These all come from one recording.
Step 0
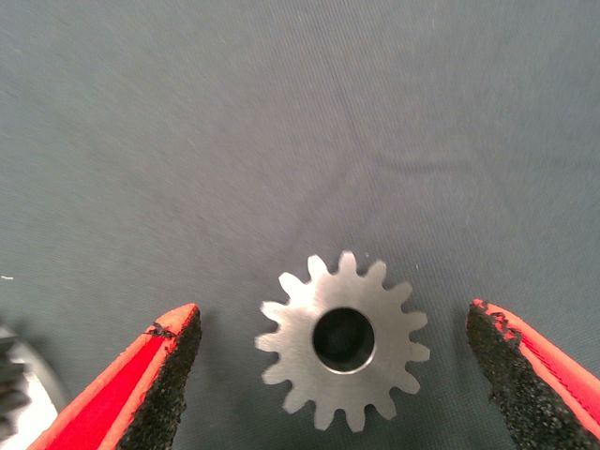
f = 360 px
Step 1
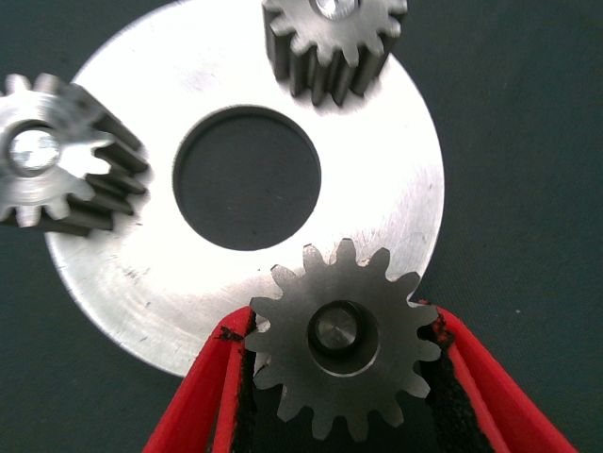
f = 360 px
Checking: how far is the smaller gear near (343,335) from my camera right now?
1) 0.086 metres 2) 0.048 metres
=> 1
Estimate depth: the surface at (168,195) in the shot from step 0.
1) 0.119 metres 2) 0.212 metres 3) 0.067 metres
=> 1
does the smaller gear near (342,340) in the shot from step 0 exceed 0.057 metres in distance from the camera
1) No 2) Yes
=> 2
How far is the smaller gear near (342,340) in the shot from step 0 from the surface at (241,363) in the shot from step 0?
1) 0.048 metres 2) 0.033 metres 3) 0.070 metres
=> 2
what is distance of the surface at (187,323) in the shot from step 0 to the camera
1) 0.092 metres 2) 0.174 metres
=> 1
